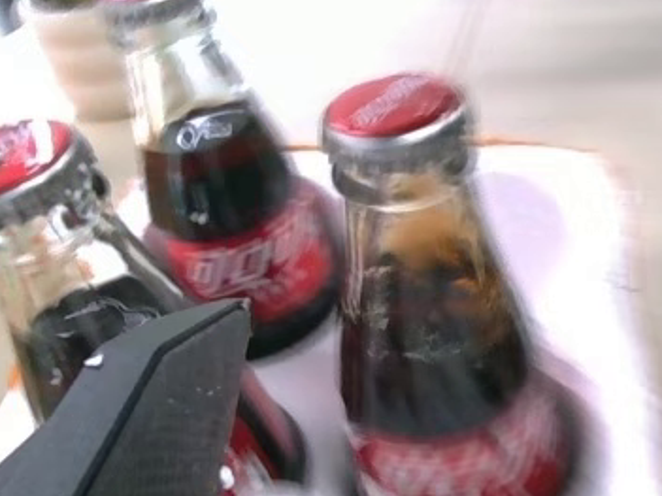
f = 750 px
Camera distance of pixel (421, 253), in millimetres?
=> The distance between the lens and pixel (421, 253) is 147 millimetres.
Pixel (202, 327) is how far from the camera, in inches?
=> Pixel (202, 327) lies at roughly 3.6 inches from the camera.
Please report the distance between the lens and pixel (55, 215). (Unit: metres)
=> The distance between the lens and pixel (55, 215) is 0.164 metres.
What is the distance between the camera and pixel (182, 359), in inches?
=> The z-distance from the camera to pixel (182, 359) is 3.3 inches.
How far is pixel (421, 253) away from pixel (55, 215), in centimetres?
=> The distance separating pixel (421, 253) and pixel (55, 215) is roughly 7.7 centimetres.
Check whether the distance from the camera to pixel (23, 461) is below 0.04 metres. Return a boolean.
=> False
